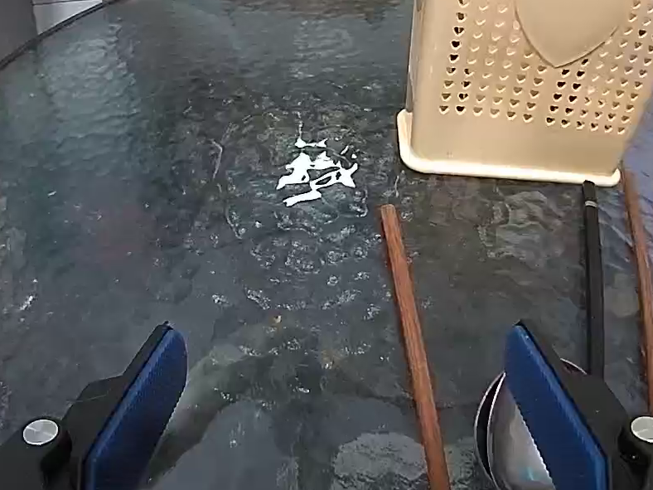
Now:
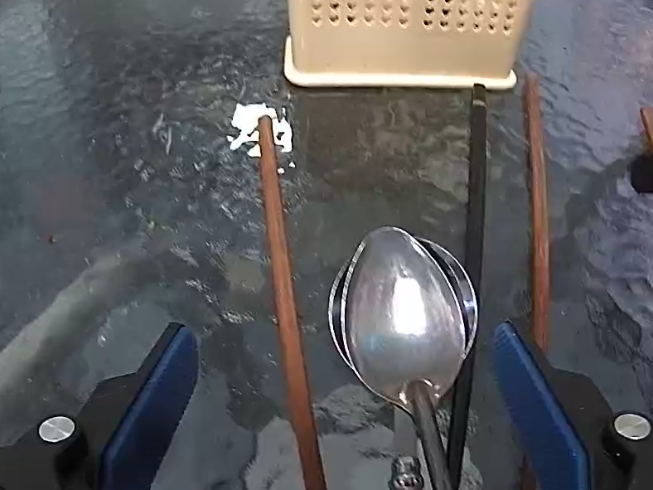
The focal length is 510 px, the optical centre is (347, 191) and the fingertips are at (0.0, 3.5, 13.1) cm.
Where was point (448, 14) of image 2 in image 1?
[570, 112]
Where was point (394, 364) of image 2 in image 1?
[537, 484]
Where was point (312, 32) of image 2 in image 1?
[437, 119]
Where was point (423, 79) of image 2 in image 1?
[536, 173]
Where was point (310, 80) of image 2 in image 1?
[428, 167]
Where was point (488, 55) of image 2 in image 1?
[600, 153]
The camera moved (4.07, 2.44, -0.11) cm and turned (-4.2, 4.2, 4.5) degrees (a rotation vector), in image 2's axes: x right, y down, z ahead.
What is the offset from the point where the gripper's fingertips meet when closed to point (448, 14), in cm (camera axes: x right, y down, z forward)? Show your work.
Match in image 1: (570, 112)
Lens distortion: too large to triangulate
Depth by eye ≈ 24.8 cm
Right of the camera ≈ 5.2 cm
Down from the camera ≈ -9.1 cm
From the fingertips = (right, down, depth) - fingertips = (5.2, -9.1, 24.8) - (0.0, 3.5, 13.1) = (5.2, -12.6, 11.7) cm
Between the fingers? no
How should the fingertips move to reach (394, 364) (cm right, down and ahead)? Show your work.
Match in image 1: (537, 484)
Lens distortion: too large to triangulate
Depth by eye ≈ 13.9 cm
Right of the camera ≈ 1.3 cm
Down from the camera ≈ 4.9 cm
From the fingertips = (right, down, depth) - fingertips = (1.3, 4.9, 13.9) - (0.0, 3.5, 13.1) = (1.3, 1.4, 0.8) cm
Between the fingers? maybe
